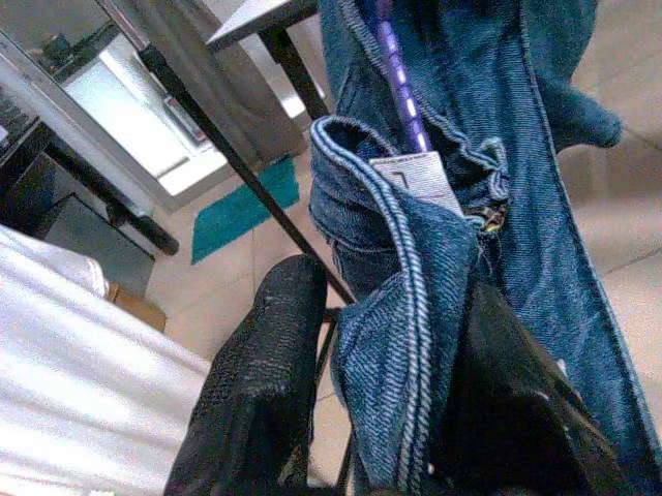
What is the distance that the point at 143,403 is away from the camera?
0.516 metres

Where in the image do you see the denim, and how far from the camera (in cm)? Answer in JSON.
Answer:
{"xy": [414, 311], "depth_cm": 6.5}

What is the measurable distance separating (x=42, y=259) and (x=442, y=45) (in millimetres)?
582

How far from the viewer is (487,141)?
0.130 metres

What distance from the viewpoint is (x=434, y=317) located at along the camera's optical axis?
6.6cm

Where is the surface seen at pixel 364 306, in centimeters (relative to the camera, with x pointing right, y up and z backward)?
(0.6, -1.1, -8.0)

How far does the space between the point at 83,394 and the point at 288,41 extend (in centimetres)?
51.0

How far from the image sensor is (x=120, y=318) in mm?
589

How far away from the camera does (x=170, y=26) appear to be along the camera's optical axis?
120.8 centimetres

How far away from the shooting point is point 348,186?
0.085 metres

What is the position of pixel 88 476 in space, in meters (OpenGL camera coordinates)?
(-0.230, -0.214, -0.390)

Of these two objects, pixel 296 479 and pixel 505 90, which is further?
pixel 505 90

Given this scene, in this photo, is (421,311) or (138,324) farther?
(138,324)

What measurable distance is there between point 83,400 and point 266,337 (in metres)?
0.485

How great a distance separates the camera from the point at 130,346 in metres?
0.575

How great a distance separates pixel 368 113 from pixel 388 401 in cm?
8.9

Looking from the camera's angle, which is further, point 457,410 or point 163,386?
point 163,386

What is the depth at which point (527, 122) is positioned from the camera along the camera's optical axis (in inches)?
5.19
